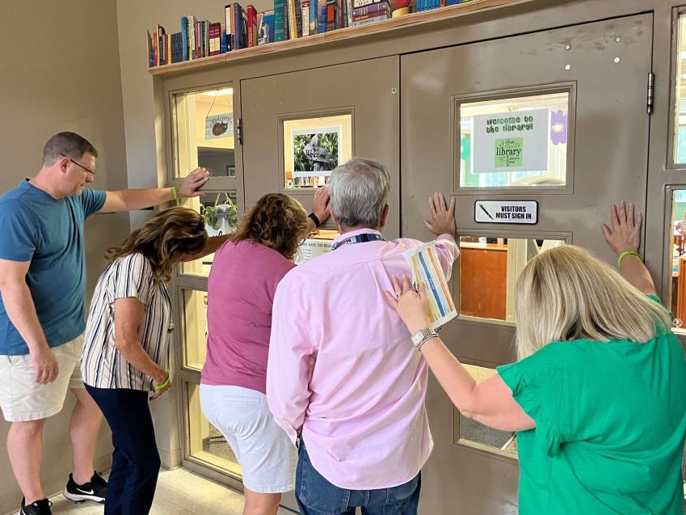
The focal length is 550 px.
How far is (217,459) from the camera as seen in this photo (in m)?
3.31

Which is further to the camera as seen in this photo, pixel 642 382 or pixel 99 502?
pixel 99 502

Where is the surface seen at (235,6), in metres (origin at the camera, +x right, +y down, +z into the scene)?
(-0.51, -1.19, 2.60)

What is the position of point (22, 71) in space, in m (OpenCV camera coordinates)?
(-1.68, -0.97, 2.92)

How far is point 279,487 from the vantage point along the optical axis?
2083mm

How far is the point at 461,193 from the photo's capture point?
2127 millimetres

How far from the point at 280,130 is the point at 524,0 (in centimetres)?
124

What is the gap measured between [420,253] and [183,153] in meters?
2.09

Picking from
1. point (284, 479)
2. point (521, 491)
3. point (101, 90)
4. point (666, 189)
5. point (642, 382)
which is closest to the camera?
point (642, 382)

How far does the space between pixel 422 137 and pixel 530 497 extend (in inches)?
54.2

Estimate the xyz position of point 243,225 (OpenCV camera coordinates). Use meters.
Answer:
(-0.36, -0.12, 2.03)

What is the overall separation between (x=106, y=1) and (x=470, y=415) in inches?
125

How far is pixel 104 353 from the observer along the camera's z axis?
2.24m

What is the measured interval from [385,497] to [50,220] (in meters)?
2.00

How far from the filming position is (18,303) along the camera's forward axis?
250 centimetres

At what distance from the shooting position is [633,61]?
173 centimetres

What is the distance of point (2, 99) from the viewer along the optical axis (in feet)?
9.35

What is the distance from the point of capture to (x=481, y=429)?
7.45 ft

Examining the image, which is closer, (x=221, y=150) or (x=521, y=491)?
(x=521, y=491)

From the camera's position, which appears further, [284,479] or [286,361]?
[284,479]

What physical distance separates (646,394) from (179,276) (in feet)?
8.45

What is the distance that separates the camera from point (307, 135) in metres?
2.59

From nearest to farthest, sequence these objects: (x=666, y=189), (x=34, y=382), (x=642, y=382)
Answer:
(x=642, y=382) < (x=666, y=189) < (x=34, y=382)
